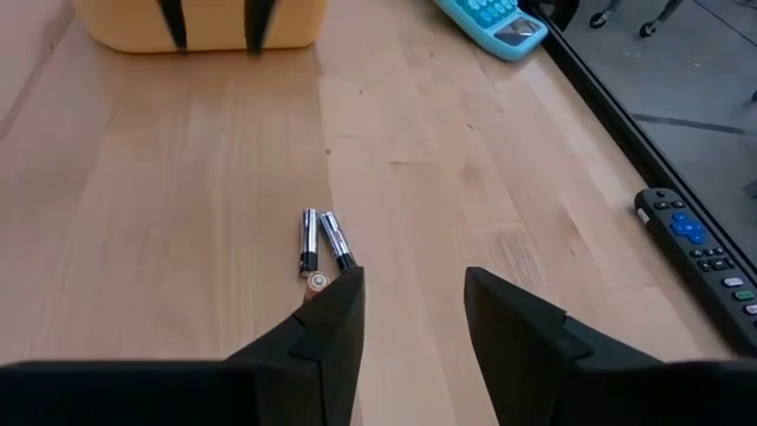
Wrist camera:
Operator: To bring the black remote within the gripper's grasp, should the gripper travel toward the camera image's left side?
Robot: no
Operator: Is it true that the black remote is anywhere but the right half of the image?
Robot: no
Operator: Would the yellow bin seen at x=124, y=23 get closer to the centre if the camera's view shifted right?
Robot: no
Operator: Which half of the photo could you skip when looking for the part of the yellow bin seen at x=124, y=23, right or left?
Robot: right
